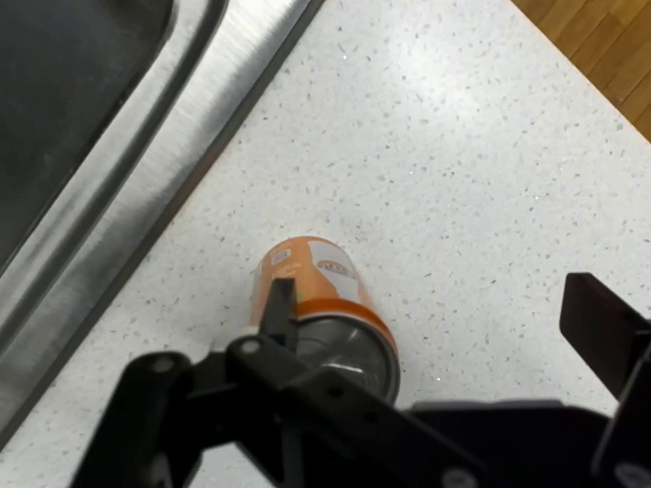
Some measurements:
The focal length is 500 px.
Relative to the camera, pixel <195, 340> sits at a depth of 293 mm.
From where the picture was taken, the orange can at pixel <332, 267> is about 224 mm away.
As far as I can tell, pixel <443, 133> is 278 mm from the camera.
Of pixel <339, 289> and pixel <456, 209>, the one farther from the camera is pixel <456, 209>.
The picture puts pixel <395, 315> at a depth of 305 mm.
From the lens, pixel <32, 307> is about 259 mm away.
